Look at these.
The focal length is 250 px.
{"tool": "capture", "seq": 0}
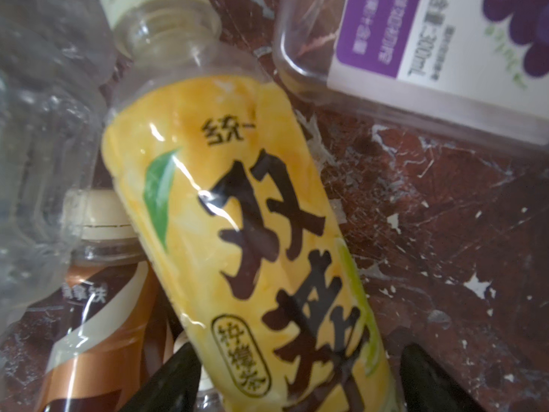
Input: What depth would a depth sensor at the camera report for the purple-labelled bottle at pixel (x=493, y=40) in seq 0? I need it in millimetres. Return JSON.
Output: {"value_mm": 60}
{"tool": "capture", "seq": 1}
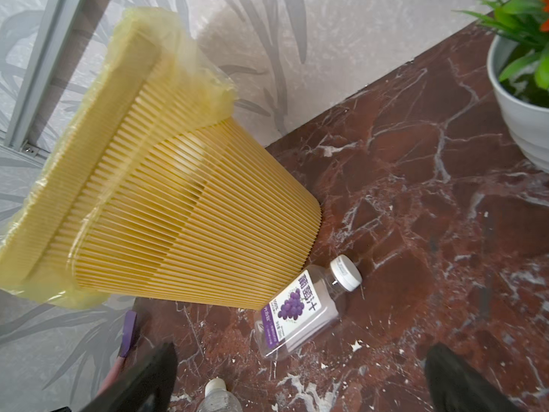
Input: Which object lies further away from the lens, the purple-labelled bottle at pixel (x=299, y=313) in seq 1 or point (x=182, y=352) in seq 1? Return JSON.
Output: {"value": "point (x=182, y=352) in seq 1"}
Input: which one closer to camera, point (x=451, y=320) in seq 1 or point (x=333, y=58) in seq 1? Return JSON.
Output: {"value": "point (x=451, y=320) in seq 1"}
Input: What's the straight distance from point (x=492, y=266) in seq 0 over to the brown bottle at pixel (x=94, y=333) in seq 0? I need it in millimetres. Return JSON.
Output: {"value_mm": 173}
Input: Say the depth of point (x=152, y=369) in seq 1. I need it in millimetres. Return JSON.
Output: {"value_mm": 83}
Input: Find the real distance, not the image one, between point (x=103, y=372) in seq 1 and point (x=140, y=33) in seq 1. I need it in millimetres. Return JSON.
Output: {"value_mm": 864}
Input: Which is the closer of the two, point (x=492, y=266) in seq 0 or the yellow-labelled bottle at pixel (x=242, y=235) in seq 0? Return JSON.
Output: {"value": "yellow-labelled bottle at pixel (x=242, y=235) in seq 0"}
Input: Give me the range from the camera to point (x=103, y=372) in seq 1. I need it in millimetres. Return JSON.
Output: {"value_mm": 754}
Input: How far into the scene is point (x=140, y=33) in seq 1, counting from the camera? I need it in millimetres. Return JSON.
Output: {"value_mm": 214}
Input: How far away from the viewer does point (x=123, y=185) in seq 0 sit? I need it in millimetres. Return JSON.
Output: {"value_mm": 68}
